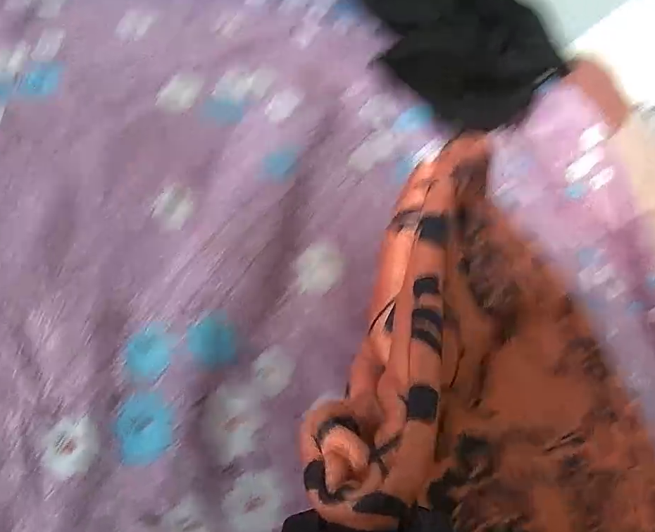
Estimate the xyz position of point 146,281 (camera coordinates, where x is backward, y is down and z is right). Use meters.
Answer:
(-0.141, 0.003, -0.062)

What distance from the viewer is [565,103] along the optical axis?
476 mm

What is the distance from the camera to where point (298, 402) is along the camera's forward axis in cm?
14.9

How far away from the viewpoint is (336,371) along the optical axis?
16.7cm

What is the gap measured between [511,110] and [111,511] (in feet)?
1.654

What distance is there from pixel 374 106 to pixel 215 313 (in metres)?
0.230

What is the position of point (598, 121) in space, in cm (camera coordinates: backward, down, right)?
(-45.9, -20.7, 33.5)

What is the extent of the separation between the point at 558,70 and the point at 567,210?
0.194m

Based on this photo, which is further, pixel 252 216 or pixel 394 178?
pixel 394 178

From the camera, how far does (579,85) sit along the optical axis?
0.482 metres

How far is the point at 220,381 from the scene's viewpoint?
0.445 ft

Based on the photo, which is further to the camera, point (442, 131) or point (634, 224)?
point (634, 224)

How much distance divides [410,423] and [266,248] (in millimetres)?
101

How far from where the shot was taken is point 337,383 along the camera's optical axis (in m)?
0.164

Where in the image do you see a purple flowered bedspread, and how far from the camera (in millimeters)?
(46, 247), 125 millimeters

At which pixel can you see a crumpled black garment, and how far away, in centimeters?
(468, 50), 38.4 centimeters

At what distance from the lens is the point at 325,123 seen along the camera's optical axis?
0.862 feet

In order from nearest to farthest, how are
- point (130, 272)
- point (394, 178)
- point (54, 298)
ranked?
point (54, 298) → point (130, 272) → point (394, 178)

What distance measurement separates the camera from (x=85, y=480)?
95mm
